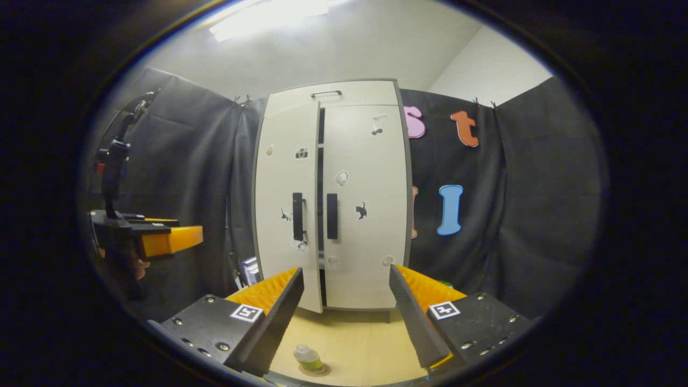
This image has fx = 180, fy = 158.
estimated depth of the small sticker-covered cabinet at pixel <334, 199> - 52 centimetres.
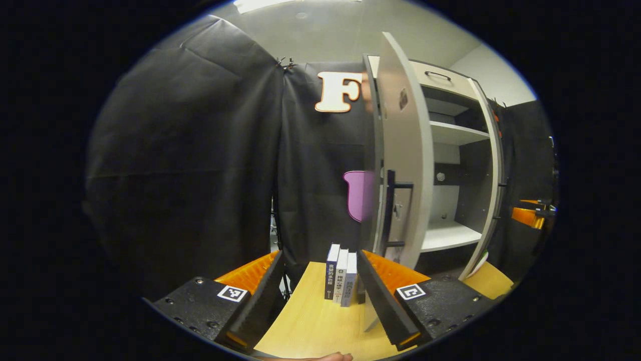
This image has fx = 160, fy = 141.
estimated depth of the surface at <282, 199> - 75 centimetres.
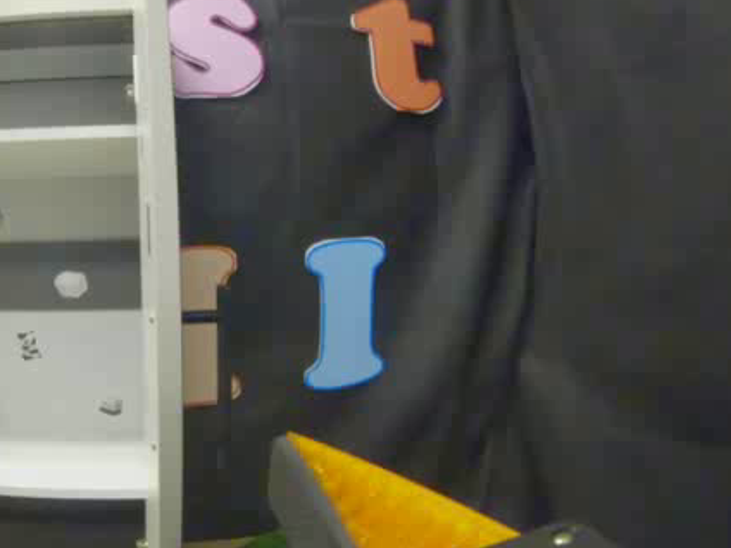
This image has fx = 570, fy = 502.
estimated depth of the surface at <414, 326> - 111 centimetres.
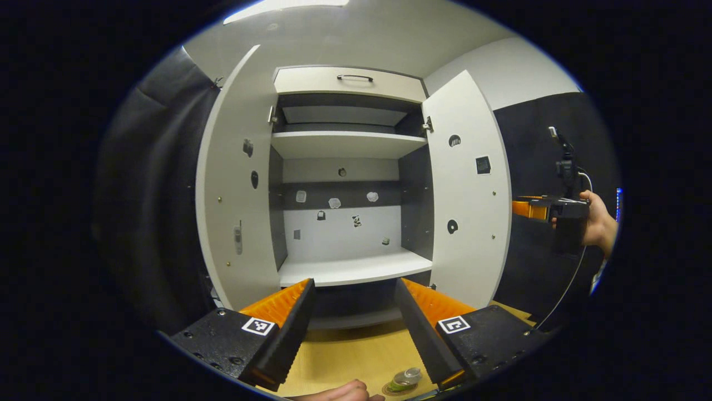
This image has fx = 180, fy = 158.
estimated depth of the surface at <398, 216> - 74 centimetres.
